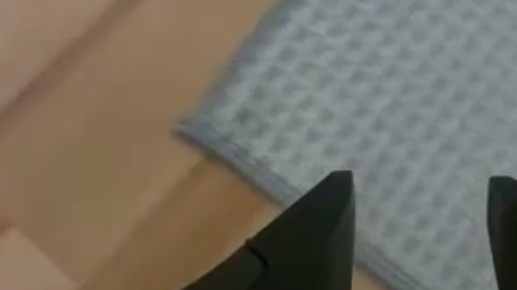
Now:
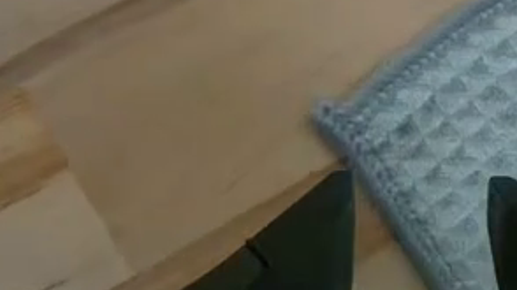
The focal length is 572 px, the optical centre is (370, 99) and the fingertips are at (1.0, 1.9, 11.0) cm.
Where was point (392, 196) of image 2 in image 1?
[252, 168]
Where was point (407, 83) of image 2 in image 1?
[234, 82]
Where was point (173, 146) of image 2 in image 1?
[82, 184]
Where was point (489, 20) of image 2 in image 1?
[284, 16]
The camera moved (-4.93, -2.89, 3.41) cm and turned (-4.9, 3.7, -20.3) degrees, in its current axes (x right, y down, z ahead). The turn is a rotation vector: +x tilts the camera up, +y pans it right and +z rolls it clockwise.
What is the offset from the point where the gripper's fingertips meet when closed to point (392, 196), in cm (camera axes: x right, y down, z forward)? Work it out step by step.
Same point in image 1: (252, 168)
Lens distortion: small
With the camera's turn undone = (252, 168) rotated by (4.9, -3.7, 20.3) degrees = (206, 68)
Disparity in x = 206 - 392 = -186 px
Pixels from centre = 206 - 370 = -164 px
Depth = (focal length · move right - pixels from centre · move ahead) / disparity = (572 · (-4.93) - (-164) · 3.41) / (-186) = (-2819.96 - (-559.24)) / (-186) = -2260.72 / (-186) = 12.2 cm
Right of the camera = (x - centre x) · depth / focal length = (392 - 370) · 12.2 / 572 = 0.5 cm
Down from the camera = (y - centre y) · depth / focal length = (196 - 99) · 12.2 / 572 = 2.1 cm
Offset = (right, down, depth) - fingertips = (0.5, 2.1, 12.2) - (1.0, 1.9, 11.0) = (-0.5, 0.2, 1.2) cm
Would closing now pinch that exact spot? maybe
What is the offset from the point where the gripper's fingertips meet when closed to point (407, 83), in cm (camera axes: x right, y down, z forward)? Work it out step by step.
Same point in image 1: (234, 82)
Lens distortion: small
With the camera's turn undone = (234, 82) rotated by (4.9, -3.7, 20.3) degrees = (217, -21)
Disparity in x = 217 - 407 = -190 px
Pixels from centre = 217 - 370 = -153 px
Depth = (focal length · move right - pixels from centre · move ahead) / disparity = (572 · (-4.93) - (-153) · 3.41) / (-190) = (-2819.96 - (-521.73)) / (-190) = -2298.23 / (-190) = 12.1 cm
Right of the camera = (x - centre x) · depth / focal length = (407 - 370) · 12.1 / 572 = 0.8 cm
Down from the camera = (y - centre y) · depth / focal length = (83 - 99) · 12.1 / 572 = -0.3 cm
Offset = (right, down, depth) - fingertips = (0.8, -0.3, 12.1) - (1.0, 1.9, 11.0) = (-0.2, -2.2, 1.1) cm
Would closing now pinch that exact spot? no
